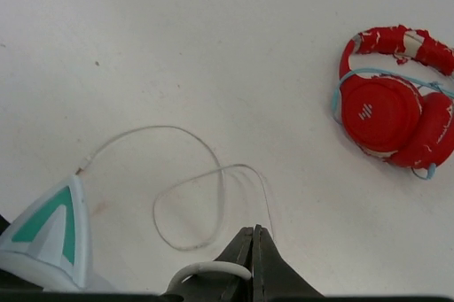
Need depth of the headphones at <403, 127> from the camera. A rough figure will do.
35 cm.
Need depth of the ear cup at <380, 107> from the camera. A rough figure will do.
35 cm.
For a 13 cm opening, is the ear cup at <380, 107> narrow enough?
Yes.
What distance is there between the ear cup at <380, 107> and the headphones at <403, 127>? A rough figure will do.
3 cm.
